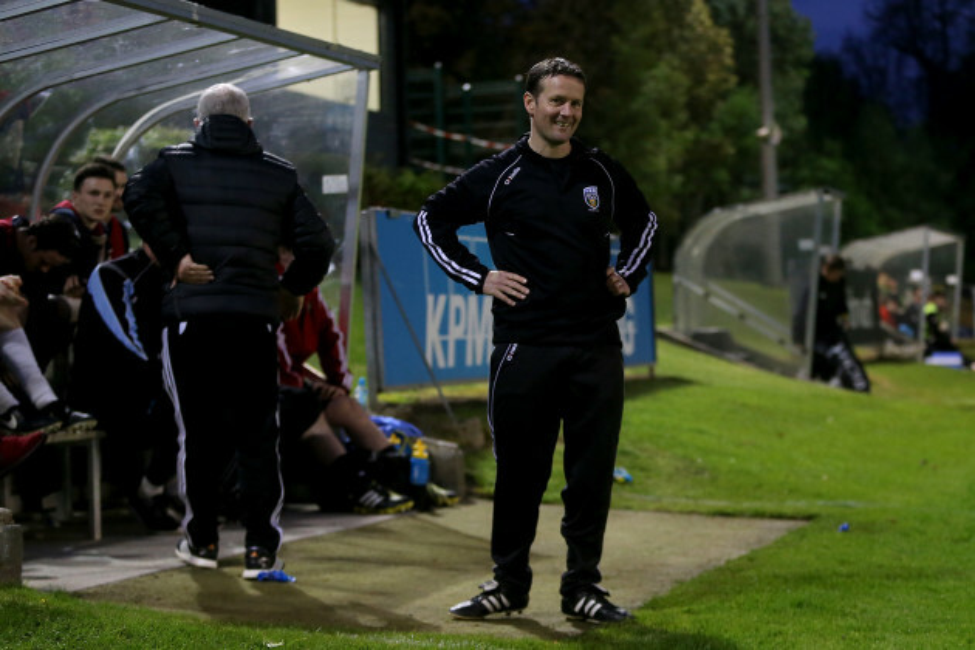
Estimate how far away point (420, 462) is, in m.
17.60
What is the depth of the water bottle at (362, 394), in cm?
2046.9
